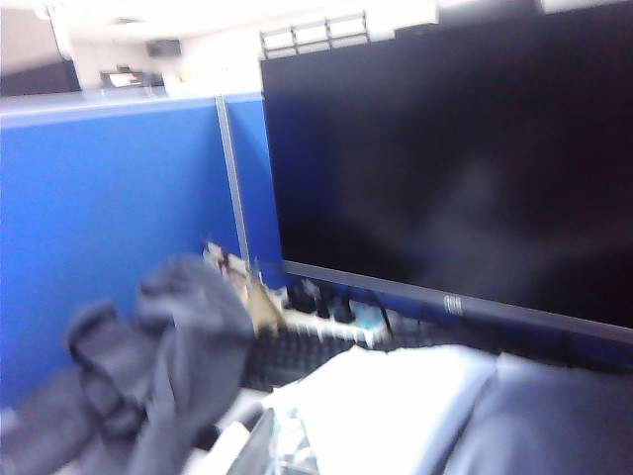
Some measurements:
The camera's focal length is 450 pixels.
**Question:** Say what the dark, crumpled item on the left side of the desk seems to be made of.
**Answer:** It seems to be made of soft fabric.

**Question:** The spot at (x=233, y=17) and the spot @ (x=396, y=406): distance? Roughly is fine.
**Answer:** about 437 centimeters

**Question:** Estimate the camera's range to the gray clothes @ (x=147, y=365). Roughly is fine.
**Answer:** about 61 centimeters

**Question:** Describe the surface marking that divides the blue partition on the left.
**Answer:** A pale vertical strip

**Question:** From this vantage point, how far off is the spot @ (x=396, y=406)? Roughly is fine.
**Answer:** about 48 centimeters

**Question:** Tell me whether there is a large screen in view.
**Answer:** Yes, there is.

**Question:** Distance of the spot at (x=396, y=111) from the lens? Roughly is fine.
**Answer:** about 57 centimeters

